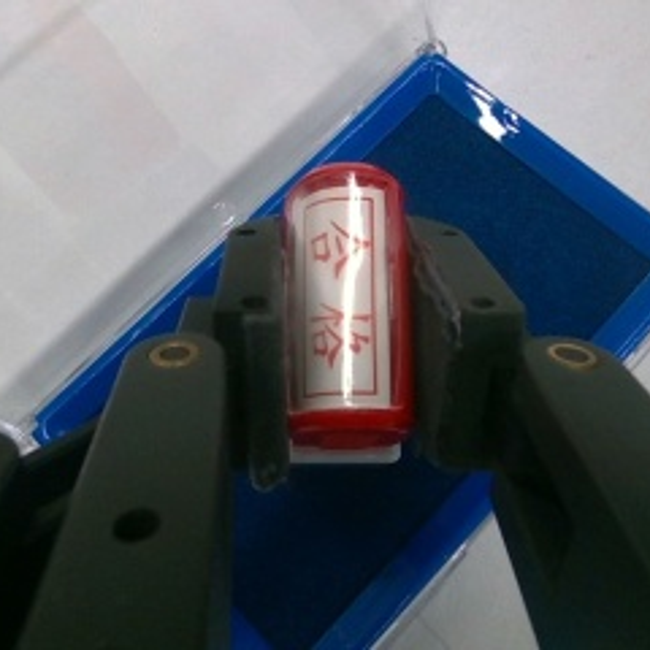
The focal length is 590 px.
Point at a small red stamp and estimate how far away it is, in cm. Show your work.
Position in the image: (348, 310)
Edge pixels: (344, 163), (351, 453)
Size in pixels = √((351 - 344)² + (453 - 163)²) = 290 px
Actual size ≈ 5.2 cm
Distance from the camera = focal length × actual size / size in pixels = 590 × 5.2 / 290 = 10.6 cm
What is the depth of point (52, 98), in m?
0.17
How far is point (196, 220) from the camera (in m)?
0.15
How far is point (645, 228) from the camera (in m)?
0.13
